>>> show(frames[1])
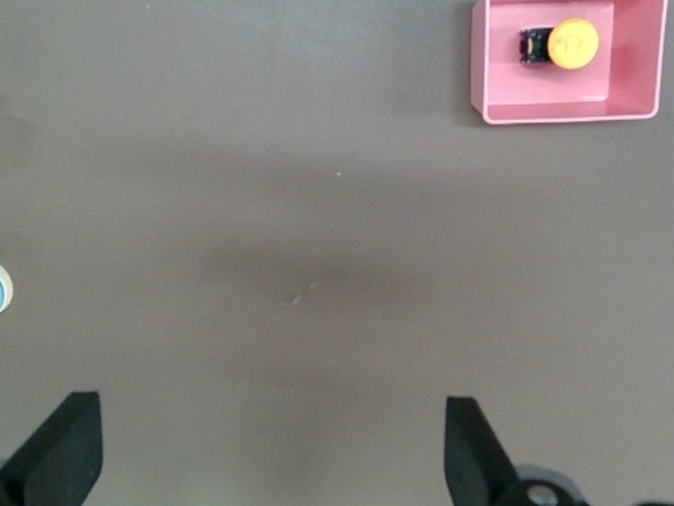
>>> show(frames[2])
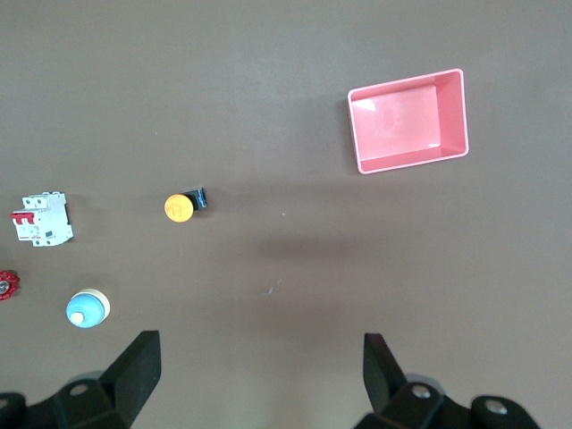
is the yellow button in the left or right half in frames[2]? left
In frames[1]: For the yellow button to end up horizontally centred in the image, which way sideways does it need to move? left
